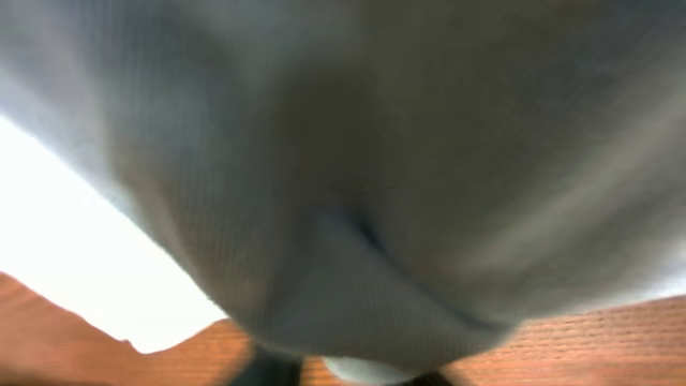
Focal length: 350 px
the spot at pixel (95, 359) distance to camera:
192 millimetres
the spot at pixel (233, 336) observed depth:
129 millimetres
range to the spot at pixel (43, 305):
143 millimetres
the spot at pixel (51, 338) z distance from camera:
177 millimetres
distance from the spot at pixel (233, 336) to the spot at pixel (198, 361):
47 millimetres
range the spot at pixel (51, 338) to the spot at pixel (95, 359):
27 millimetres
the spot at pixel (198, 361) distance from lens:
160 millimetres
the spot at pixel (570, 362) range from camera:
100 millimetres
